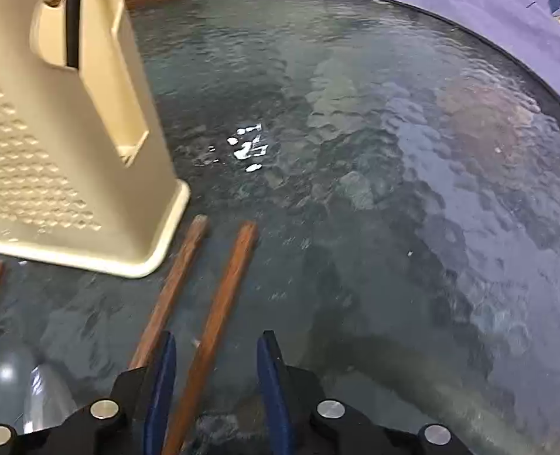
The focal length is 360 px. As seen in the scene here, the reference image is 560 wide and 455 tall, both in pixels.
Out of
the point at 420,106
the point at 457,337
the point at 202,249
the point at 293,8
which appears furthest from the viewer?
the point at 293,8

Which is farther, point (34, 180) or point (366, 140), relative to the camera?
point (366, 140)

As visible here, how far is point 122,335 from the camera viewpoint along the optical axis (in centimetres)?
14.6

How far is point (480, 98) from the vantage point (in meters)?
0.248

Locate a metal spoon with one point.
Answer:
[48, 390]

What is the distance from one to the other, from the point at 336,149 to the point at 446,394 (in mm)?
147

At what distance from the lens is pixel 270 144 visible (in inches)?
8.64

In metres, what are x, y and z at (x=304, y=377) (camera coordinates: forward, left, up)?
(0.094, -0.008, -0.041)

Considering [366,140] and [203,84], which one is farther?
[203,84]

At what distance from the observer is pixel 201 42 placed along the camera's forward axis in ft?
1.112

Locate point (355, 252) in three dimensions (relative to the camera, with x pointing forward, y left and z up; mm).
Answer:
(168, -36, -11)

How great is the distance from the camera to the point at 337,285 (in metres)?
0.158

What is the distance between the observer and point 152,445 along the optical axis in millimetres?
65

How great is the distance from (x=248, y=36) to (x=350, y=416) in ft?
1.174

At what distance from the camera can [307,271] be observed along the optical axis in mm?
163

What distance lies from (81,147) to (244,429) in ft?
0.387

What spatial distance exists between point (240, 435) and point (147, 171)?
117mm

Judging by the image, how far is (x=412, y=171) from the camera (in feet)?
0.653
